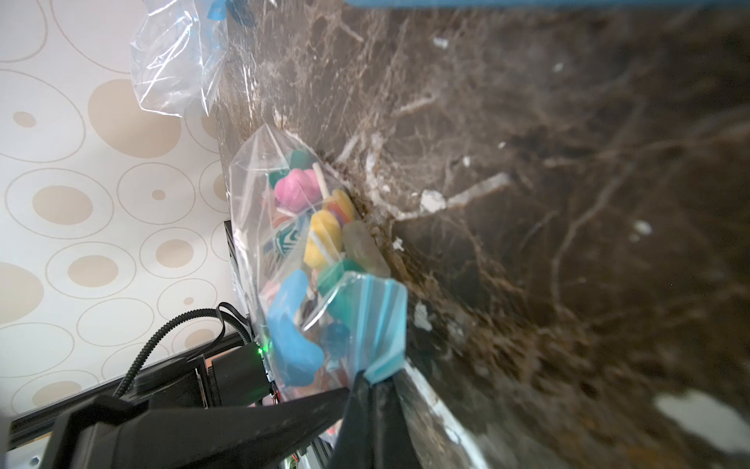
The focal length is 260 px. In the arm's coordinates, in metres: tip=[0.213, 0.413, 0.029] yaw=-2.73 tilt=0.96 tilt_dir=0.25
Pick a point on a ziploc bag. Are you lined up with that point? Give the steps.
Ziploc bag: pixel (326, 305)
Where the gripper would land if it went straight down: (409, 361)
Error right in the image ≈ -0.017 m
Error up in the image ≈ 0.025 m
Image right, in the arm's axes = (cos(yaw), sin(yaw)) = (cos(-2.73), sin(-2.73)) = (-0.916, -0.400)
Image up, in the arm's axes = (-sin(yaw), cos(yaw)) = (0.400, -0.916)
Move = error right · image right + error up · image up = -0.017 · (-0.916, -0.400) + 0.025 · (0.400, -0.916) = (0.026, -0.016) m
Target = tip + move = (0.213, 0.413) + (0.026, -0.016) = (0.239, 0.397) m
Distance to move = √(0.026² + (-0.016)²) = 0.031 m
Lined up (within 0.02 m)? 0.031 ≥ 0.02, so no
